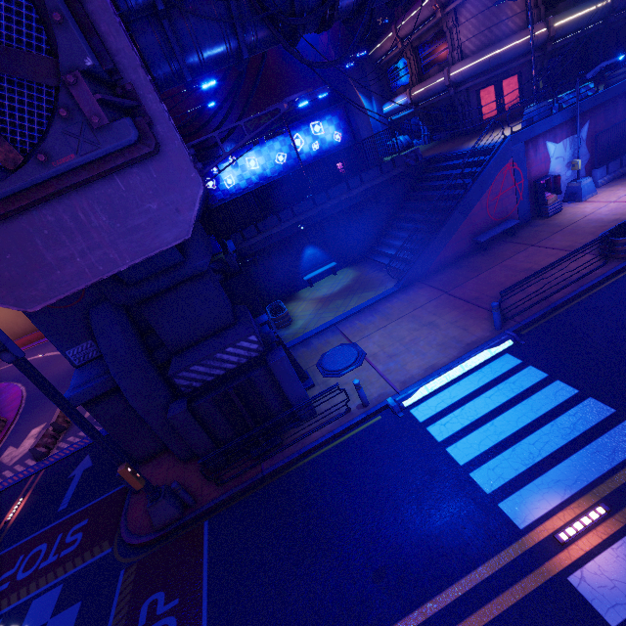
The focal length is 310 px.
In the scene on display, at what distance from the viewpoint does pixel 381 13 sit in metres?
27.1

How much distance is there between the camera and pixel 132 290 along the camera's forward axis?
8531mm

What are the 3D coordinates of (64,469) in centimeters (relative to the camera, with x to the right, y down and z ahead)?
(-1156, 729, 1453)

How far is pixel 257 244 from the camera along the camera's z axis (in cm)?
1969

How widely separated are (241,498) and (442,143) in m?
28.1

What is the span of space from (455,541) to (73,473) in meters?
15.7

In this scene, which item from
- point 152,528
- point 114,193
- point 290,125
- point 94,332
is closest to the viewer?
point 114,193

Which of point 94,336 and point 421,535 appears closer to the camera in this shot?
point 421,535

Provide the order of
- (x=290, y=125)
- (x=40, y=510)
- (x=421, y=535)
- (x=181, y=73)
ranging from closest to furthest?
(x=421, y=535), (x=181, y=73), (x=40, y=510), (x=290, y=125)

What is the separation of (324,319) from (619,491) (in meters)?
12.2

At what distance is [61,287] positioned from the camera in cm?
568

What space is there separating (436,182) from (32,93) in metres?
19.7

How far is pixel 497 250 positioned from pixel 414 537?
14.1 meters

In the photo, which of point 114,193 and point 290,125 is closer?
point 114,193

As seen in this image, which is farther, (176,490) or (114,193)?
(176,490)

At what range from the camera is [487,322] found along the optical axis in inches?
457

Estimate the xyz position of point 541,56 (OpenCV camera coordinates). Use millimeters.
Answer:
(15084, -16957, 20672)

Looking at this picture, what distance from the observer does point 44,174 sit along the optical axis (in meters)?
4.36

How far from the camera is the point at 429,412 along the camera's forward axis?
9.48 m

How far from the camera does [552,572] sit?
5.61 meters

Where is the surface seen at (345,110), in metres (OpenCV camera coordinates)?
(2.57, -15.94, 24.58)

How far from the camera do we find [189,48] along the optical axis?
722cm

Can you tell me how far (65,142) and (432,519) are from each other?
381 inches
